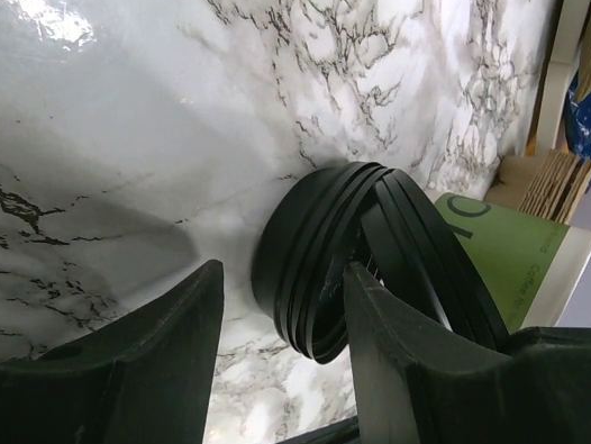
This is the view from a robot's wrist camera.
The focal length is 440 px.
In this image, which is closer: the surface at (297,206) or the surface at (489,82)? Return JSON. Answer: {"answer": "surface at (297,206)"}
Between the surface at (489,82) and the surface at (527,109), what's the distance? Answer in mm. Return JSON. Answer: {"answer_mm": 191}
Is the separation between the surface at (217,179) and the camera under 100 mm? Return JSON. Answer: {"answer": false}
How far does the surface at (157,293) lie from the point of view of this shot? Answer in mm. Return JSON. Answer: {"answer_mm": 147}
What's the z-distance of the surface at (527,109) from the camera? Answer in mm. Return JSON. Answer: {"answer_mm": 495}
